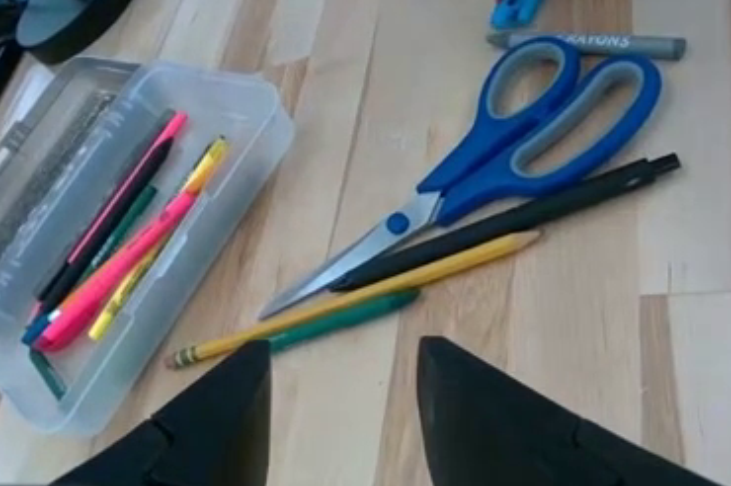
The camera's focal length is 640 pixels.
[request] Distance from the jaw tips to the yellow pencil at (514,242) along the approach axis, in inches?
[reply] 5.6 in
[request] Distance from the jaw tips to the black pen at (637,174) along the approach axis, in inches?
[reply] 5.3 in
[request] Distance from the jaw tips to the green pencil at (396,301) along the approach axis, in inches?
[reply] 6.0 in
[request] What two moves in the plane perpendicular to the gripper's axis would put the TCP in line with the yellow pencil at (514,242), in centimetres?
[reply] Right: 7.8 cm, then down: 2.4 cm
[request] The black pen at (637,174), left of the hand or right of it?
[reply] Right
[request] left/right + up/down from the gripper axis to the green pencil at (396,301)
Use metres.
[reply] Right: 0.034 m, then down: 0.053 m
